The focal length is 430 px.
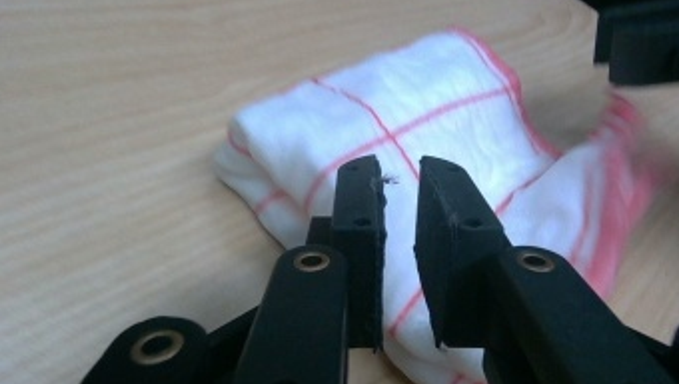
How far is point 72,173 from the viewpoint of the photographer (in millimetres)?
149

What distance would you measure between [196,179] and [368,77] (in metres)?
0.07

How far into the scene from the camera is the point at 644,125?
0.914ft

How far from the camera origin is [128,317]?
125 mm

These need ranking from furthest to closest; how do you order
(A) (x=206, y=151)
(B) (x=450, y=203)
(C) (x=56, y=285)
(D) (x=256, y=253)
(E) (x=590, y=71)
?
1. (E) (x=590, y=71)
2. (A) (x=206, y=151)
3. (D) (x=256, y=253)
4. (C) (x=56, y=285)
5. (B) (x=450, y=203)

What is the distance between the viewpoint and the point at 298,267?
69 millimetres

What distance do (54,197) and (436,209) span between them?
12.5 cm

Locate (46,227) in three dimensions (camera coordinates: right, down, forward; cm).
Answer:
(-8.9, 1.1, 13.5)

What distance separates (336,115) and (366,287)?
3.10 inches

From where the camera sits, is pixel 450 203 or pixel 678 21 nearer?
pixel 450 203

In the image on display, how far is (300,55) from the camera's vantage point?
0.739 feet

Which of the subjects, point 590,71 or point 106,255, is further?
point 590,71

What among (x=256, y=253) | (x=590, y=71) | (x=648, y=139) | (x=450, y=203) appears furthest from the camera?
(x=590, y=71)

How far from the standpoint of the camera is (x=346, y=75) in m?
0.16

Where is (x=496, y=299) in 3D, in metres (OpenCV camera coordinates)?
(0.025, 0.017, 0.069)

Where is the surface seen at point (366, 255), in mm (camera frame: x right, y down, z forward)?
(5, 11, 77)

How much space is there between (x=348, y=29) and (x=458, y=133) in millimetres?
124

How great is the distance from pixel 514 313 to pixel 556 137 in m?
0.21

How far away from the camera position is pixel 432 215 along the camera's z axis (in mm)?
84

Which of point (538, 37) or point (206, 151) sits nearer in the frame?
point (206, 151)

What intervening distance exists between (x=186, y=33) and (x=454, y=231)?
0.19 meters

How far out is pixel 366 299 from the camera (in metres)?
0.08

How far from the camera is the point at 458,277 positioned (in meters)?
0.07
